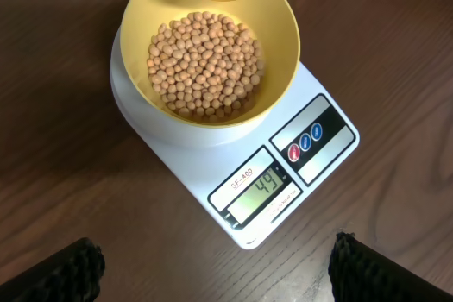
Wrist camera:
the bowl near <279, 52> depth (from camera)	206 mm
the bowl near <279, 52> horizontal side vs hand	right
